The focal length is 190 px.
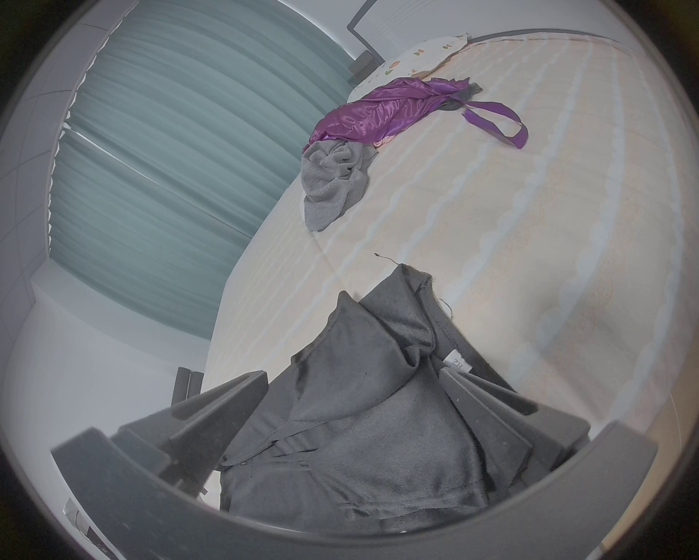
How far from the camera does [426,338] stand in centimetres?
14.3

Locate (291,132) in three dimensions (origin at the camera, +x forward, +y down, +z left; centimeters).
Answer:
(120.7, -114.4, 44.5)

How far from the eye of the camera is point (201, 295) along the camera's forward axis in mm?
1789

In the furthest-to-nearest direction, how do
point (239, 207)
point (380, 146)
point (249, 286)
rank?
point (239, 207), point (249, 286), point (380, 146)

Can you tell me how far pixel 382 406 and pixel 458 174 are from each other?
10.46 inches

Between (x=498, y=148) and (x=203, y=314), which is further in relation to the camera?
(x=203, y=314)

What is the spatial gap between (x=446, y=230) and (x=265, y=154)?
1.608 meters

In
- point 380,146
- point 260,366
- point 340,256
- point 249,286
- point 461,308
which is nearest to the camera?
point 461,308

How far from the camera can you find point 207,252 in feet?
5.059

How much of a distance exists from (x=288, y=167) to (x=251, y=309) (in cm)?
132.2

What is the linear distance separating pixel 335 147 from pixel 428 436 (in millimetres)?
475

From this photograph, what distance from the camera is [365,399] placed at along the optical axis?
15.0cm

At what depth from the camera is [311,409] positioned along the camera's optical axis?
184 mm

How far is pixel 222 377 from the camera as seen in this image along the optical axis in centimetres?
49.5

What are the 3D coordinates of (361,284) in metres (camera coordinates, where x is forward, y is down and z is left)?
(0.241, 0.006, -0.016)

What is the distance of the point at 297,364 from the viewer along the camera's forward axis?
0.237 meters

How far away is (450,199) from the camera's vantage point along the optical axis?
0.626 feet

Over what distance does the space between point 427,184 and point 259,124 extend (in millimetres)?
1567

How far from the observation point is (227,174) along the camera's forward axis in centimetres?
122.7

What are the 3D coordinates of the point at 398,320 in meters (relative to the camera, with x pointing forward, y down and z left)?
(0.166, 0.036, -0.045)

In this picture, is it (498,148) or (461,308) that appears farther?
(498,148)

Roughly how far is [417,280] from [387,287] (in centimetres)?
3.1

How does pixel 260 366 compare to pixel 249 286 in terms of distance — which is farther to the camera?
pixel 249 286
